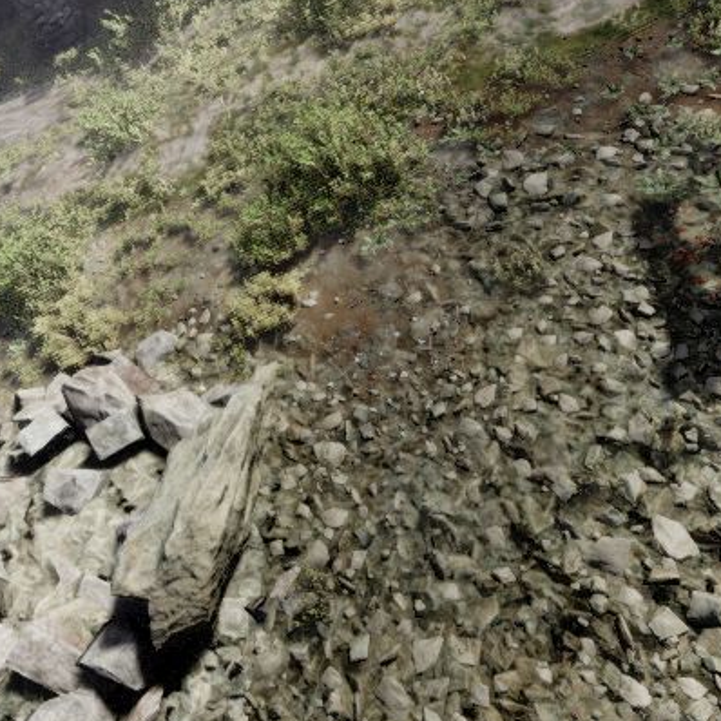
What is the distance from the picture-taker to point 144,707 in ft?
14.6

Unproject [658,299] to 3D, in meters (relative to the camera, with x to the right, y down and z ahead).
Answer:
(2.40, -0.51, 4.61)

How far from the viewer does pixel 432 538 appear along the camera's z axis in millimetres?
4516

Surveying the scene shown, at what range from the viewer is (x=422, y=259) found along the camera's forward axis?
18.3 feet

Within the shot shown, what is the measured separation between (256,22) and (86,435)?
668 centimetres

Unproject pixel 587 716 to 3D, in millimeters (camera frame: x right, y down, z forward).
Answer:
(1368, 2095, 3808)

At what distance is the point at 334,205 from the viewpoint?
605 cm

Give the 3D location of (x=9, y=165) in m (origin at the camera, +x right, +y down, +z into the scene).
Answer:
(-5.57, -3.12, 8.92)

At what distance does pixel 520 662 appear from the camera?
403 cm

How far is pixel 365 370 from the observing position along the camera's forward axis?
5283 millimetres

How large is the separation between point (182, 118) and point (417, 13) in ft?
11.9

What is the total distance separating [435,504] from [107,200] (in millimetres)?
5948

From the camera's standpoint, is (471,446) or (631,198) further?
(631,198)

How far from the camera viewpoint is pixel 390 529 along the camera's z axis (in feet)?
15.2

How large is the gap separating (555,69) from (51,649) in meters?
7.06

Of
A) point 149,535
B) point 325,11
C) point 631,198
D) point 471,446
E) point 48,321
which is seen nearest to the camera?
point 149,535

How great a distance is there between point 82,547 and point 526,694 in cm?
351

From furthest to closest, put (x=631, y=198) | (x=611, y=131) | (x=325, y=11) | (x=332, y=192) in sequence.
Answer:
(x=325, y=11) → (x=332, y=192) → (x=611, y=131) → (x=631, y=198)

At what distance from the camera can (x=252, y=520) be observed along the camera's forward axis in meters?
5.04

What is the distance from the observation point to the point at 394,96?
6.60 metres

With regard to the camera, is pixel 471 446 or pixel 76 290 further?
pixel 76 290

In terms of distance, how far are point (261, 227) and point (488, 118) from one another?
2.79m

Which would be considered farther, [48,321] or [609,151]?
[48,321]
